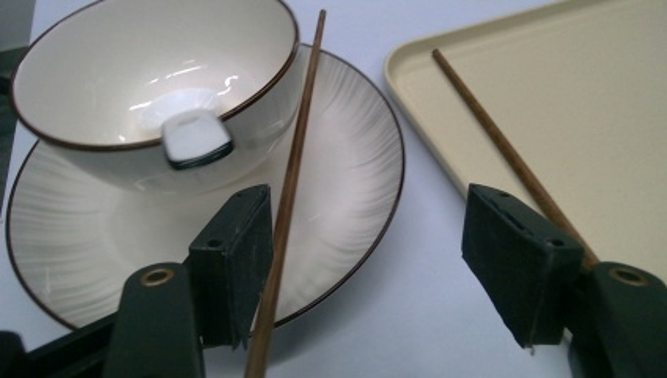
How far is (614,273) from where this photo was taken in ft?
0.20

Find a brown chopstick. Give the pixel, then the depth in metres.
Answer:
(294,180), 0.181 metres

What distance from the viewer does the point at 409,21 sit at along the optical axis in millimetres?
270

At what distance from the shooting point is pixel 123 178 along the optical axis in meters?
0.12

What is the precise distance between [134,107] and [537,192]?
21.2 cm

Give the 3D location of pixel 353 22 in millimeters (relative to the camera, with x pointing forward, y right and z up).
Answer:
(270, 17, 132)

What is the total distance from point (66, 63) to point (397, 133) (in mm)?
154

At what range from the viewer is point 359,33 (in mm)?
261

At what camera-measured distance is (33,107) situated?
13.0cm

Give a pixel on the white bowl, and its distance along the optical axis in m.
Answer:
(148, 71), 0.177 m

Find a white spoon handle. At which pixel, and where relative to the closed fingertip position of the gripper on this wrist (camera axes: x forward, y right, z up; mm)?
(195, 137), offset (-21, -47, 20)

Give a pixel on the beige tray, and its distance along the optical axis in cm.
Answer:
[598,95], 21.8 cm

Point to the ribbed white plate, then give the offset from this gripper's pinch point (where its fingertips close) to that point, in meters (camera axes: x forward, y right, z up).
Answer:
[354,175], offset (0.067, 0.001, 0.013)

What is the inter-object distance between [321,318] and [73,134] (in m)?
0.13

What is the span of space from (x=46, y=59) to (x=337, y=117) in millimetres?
138

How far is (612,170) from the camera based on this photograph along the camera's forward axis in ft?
0.60

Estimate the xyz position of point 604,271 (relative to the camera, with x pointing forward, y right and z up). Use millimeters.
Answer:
(63, 51, -16)

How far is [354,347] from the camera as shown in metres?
0.14

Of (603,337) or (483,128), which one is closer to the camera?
(603,337)

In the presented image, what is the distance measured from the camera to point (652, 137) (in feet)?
0.65

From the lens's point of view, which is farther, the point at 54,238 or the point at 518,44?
the point at 518,44

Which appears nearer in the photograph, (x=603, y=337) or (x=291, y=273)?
(x=603, y=337)
